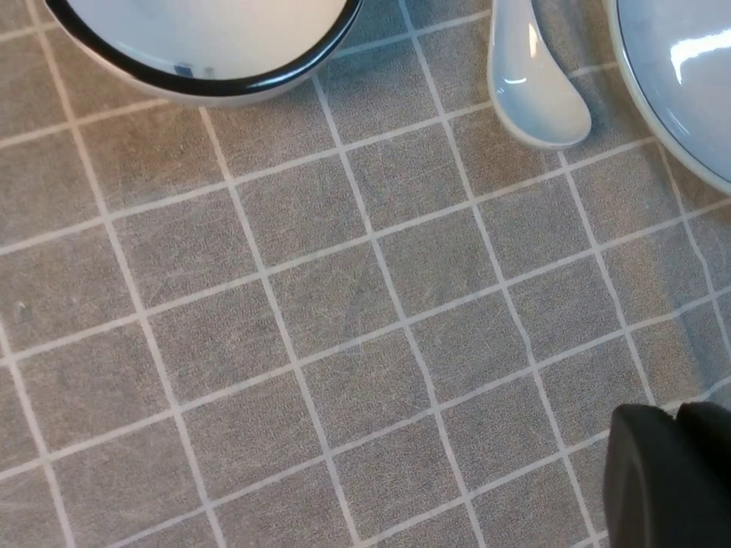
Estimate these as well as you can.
Q: I'm wondering how far the spot at pixel (x=644, y=287) is from the spot at pixel (x=604, y=41). Measure in mm.
A: Roughly 119 mm
Q: How much distance lies between the spot at pixel (x=82, y=339) and the spot at pixel (x=156, y=109), point to point (mm)?
A: Roughly 96 mm
Q: Tell me the distance from the viewpoint to the spot at pixel (x=82, y=339). Measure in mm.
A: Roughly 269 mm
Q: Tell me the distance between the camera and the spot at pixel (x=604, y=41). Measure in mm.
A: Roughly 326 mm
Q: What's the distance between the spot at pixel (x=118, y=176) and the spot at pixel (x=616, y=216) (mm)?
A: Roughly 219 mm
